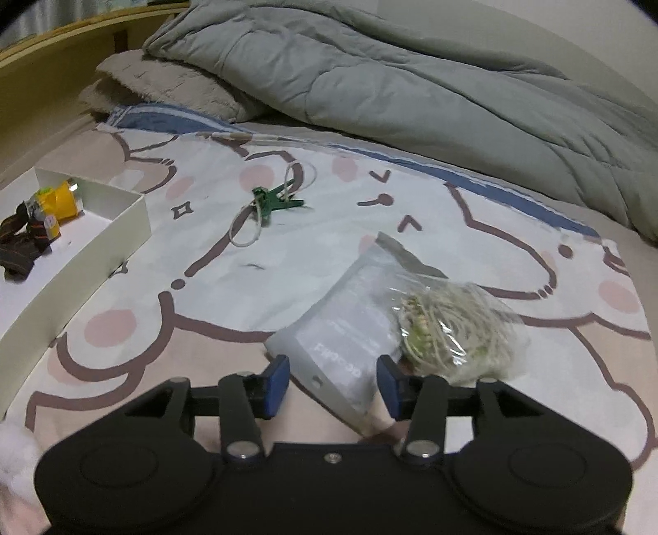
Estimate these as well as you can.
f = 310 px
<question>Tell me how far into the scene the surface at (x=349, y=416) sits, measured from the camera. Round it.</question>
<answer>~17 cm.</answer>
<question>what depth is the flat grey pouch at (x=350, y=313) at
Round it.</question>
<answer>~21 cm.</answer>
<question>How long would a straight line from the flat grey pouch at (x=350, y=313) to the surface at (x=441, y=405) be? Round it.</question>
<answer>~14 cm.</answer>
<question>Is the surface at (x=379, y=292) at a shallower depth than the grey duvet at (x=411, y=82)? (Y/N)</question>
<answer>Y.</answer>
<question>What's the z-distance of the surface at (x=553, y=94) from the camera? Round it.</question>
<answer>~50 cm.</answer>
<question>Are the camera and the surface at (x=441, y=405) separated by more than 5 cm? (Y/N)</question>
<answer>Y.</answer>
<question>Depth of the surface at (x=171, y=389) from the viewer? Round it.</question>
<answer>~8 cm.</answer>
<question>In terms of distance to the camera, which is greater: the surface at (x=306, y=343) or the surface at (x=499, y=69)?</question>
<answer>The surface at (x=499, y=69).</answer>
